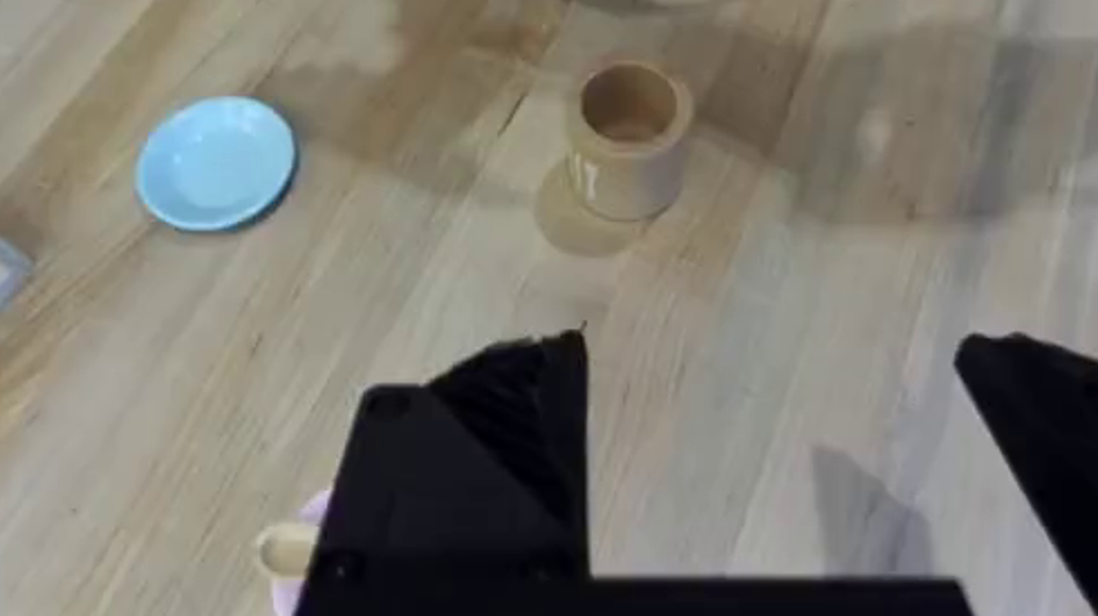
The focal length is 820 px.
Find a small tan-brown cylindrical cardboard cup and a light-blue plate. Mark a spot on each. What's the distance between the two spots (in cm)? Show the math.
Small tan-brown cylindrical cardboard cup: at (628, 108), depth ~ 39.1 cm
Light-blue plate: at (220, 151), depth ~ 42.5 cm
Difference in the image plane ~ 21.1 cm
Depth difference = 42.5 - 39.1 = 3.4 cm
Total distance = sqrt(difference in the image plane**2 + depth difference**2) = sqrt(21.1**2 + 3.4**2) = 21.4 cm
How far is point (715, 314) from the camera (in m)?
0.386
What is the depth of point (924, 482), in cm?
35.1
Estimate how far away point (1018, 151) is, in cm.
42.0
